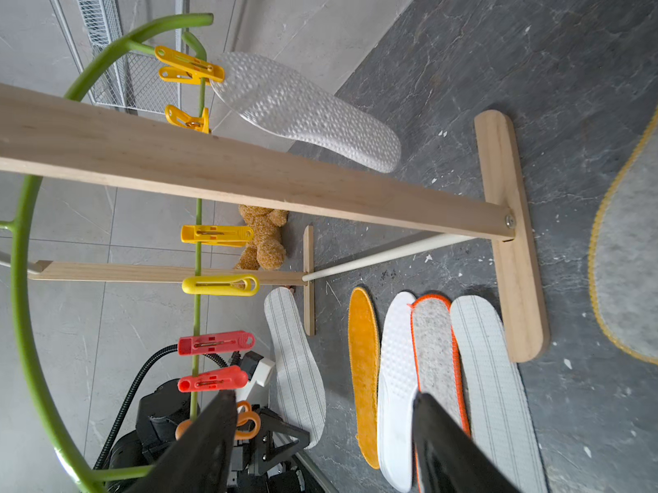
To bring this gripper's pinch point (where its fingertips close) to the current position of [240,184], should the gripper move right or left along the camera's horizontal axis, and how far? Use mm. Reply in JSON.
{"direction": "left", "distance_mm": 43}

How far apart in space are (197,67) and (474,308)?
336mm

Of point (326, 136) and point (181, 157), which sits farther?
point (326, 136)

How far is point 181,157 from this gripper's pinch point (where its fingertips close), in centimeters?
11.3

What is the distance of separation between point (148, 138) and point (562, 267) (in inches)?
11.53

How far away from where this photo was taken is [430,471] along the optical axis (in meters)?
0.081

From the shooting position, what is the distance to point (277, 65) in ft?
0.948

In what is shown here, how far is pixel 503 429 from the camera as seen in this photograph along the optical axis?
0.826 ft

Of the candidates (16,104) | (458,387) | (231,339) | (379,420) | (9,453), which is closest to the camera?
(16,104)

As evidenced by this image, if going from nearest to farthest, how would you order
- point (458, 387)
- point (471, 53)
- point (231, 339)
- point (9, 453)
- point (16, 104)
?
point (16, 104) < point (231, 339) < point (458, 387) < point (471, 53) < point (9, 453)

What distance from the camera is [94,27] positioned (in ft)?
1.422

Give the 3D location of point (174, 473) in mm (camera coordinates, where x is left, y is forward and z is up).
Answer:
(34, 61, -47)

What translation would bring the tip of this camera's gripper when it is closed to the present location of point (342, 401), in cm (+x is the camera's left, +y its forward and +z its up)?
(-2.3, 38.1, -19.9)

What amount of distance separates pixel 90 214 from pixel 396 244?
2.579 ft

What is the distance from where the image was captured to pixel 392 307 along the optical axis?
382 millimetres

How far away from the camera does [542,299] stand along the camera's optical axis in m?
0.231

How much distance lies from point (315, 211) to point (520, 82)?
25.1 cm

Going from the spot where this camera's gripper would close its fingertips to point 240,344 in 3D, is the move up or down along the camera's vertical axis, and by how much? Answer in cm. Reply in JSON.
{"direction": "down", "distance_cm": 2.2}

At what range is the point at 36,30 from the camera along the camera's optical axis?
0.474 meters

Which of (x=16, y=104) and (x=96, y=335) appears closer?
(x=16, y=104)

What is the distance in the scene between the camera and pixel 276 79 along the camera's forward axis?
28.4cm

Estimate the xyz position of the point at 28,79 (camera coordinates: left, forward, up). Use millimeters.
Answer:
(634, 579, 329)

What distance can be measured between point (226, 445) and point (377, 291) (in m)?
0.351

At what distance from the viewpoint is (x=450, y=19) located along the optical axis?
340 mm

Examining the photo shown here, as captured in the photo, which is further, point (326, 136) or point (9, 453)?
point (9, 453)

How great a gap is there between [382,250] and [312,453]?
0.417 m

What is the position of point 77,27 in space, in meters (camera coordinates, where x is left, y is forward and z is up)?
(0.431, 0.472, 0.352)
